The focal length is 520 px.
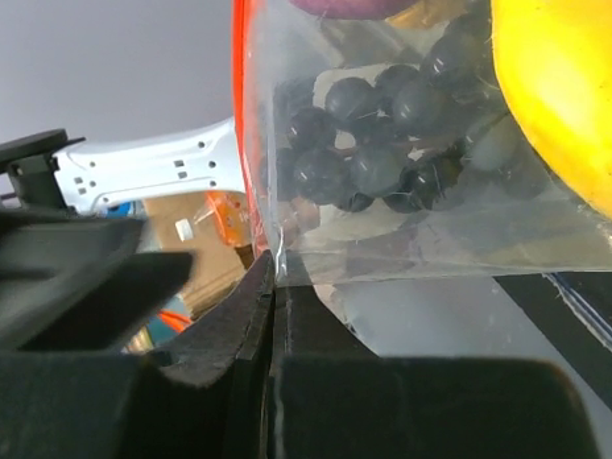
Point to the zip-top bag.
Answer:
[395,238]

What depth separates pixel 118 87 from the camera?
25.50 inches

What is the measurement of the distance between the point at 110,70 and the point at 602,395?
0.605m

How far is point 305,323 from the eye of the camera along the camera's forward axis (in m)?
0.089

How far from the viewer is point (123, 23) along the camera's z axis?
1.941ft

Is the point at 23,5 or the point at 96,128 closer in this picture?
the point at 23,5

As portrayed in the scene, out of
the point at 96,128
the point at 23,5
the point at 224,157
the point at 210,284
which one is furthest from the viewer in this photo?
the point at 210,284

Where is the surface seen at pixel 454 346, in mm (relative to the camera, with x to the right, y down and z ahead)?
(154, 121, 549)

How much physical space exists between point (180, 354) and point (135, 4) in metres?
0.607

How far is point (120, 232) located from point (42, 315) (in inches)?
1.53

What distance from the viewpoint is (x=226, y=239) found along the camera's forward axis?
755mm

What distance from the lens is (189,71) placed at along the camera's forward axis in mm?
680

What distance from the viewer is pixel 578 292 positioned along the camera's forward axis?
1.175ft

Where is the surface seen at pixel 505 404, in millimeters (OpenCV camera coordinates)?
(12, 11, 33)

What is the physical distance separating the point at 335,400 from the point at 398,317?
0.640 meters

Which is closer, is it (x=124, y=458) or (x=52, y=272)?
(x=124, y=458)

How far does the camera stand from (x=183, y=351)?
0.076m

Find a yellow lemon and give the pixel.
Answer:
(591, 53)

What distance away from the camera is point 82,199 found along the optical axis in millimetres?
454
